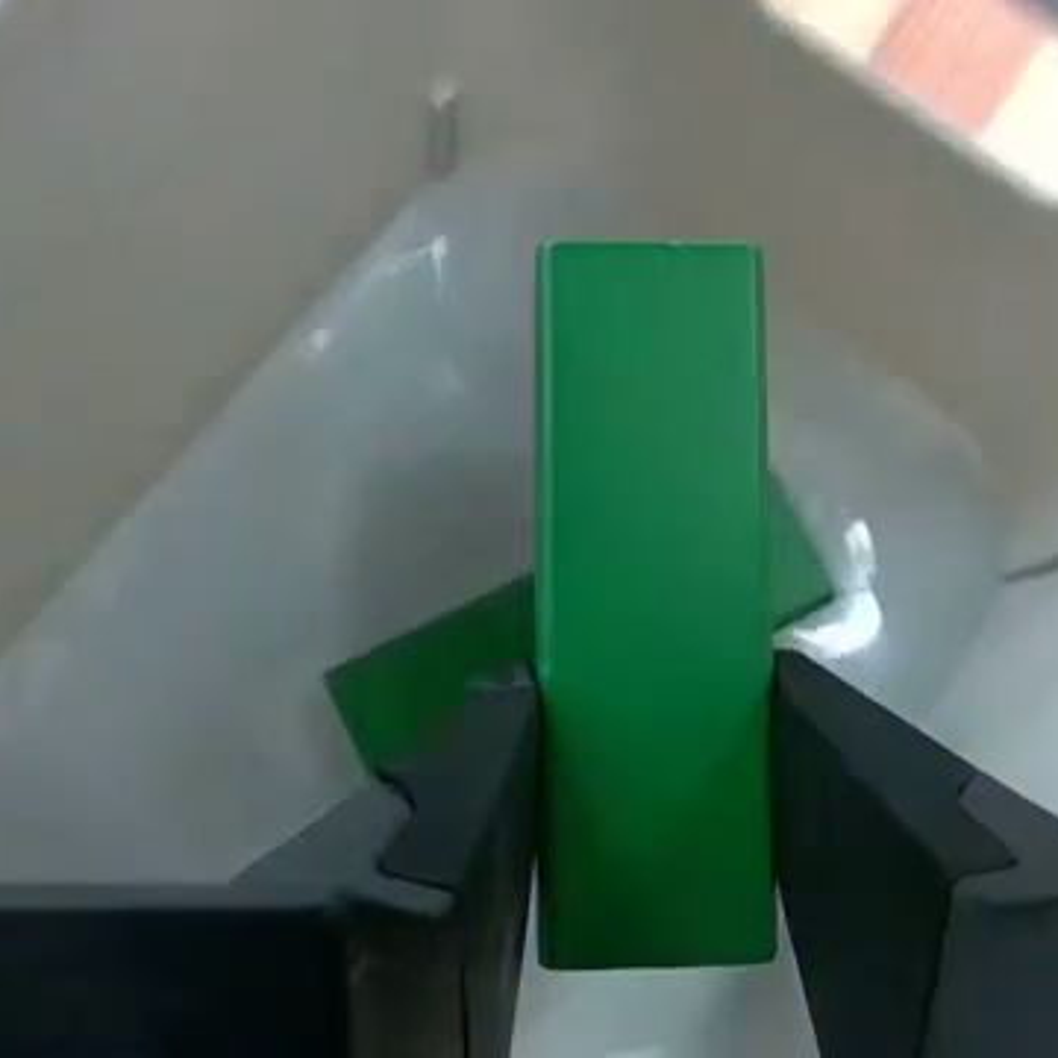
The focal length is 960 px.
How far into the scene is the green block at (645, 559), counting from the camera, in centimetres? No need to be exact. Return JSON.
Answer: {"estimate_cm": 10}
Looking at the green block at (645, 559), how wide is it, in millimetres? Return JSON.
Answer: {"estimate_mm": 24}
